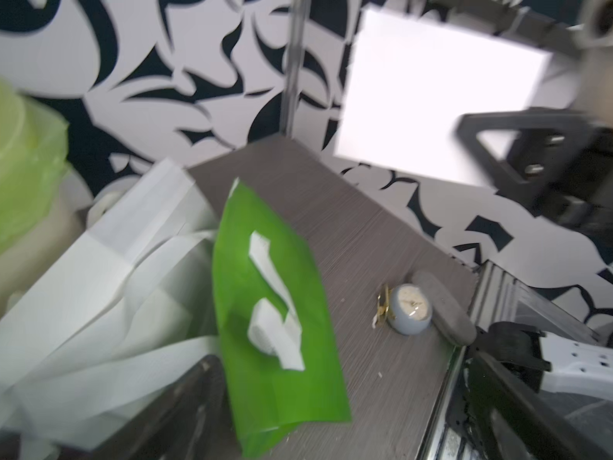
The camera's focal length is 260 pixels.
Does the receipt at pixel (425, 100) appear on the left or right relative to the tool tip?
right
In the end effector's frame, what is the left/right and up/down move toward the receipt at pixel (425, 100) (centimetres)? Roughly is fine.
6 centimetres right, 8 centimetres up
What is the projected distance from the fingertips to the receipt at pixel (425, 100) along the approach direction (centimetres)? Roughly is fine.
approximately 13 centimetres
